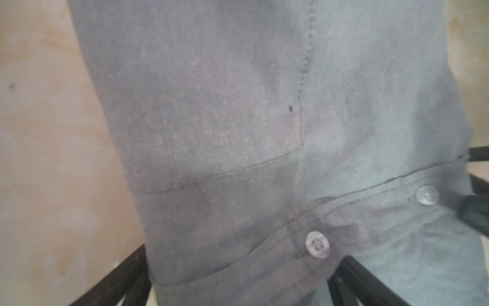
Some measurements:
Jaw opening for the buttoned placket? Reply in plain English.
Measured across, the buttoned placket comes to 1.2 cm.
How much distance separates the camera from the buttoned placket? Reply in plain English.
From the viewpoint of this photo, the buttoned placket is 8.3 cm away.
